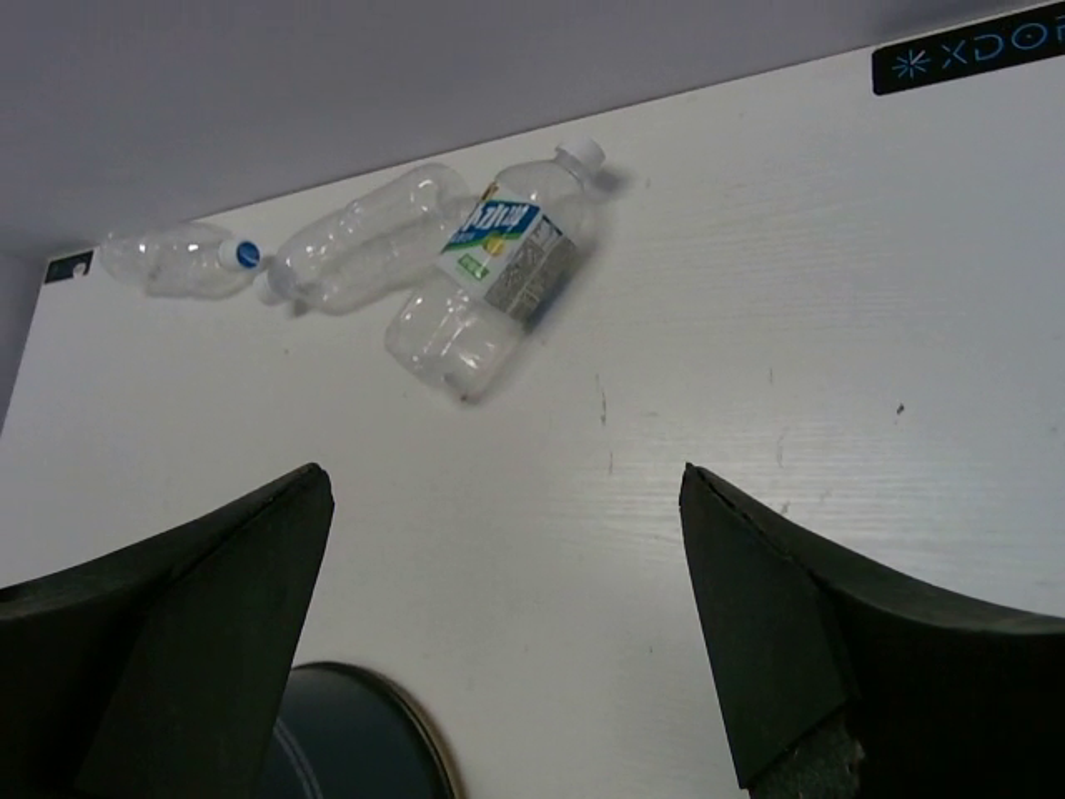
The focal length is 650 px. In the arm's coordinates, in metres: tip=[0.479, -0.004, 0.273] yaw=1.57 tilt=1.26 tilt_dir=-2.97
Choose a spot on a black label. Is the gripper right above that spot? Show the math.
Black label: pixel (1022, 37)
Going straight down, the gripper lands at: (737, 571)
Error right in the image ≈ 0.185 m
Error up in the image ≈ 0.280 m
Image right, in the arm's axes = (cos(yaw), sin(yaw)) = (cos(1.57), sin(1.57)) = (0.001, 1.000)
Image up, in the arm's axes = (-sin(yaw), cos(yaw)) = (-1.000, 0.001)
Move = error right × image right + error up × image up = 0.185 × (0.001, 1.000) + 0.280 × (-1.000, 0.001) = (-0.280, 0.185) m
Goal = tip + move = (0.479, -0.004) + (-0.280, 0.185) = (0.199, 0.181) m
Distance to move = √((-0.280)² + 0.185²) = 0.336 m
Lined up (within 0.02 m)? 0.336 ≥ 0.02, so no
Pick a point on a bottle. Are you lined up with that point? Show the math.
Bottle: pixel (508, 258)
Going straight down, the gripper lands at: (737, 571)
Error right in the image ≈ -0.111 m
Error up in the image ≈ 0.194 m
Image right, in the arm's axes = (cos(yaw), sin(yaw)) = (cos(1.57), sin(1.57)) = (0.001, 1.000)
Image up, in the arm's axes = (-sin(yaw), cos(yaw)) = (-1.000, 0.001)
Move = error right × image right + error up × image up = -0.111 × (0.001, 1.000) + 0.194 × (-1.000, 0.001) = (-0.194, -0.111) m
Goal = tip + move = (0.479, -0.004) + (-0.194, -0.111) = (0.285, -0.115) m
Distance to move = √((-0.194)² + (-0.111)²) = 0.224 m
Lined up (within 0.02 m)? 0.224 ≥ 0.02, so no
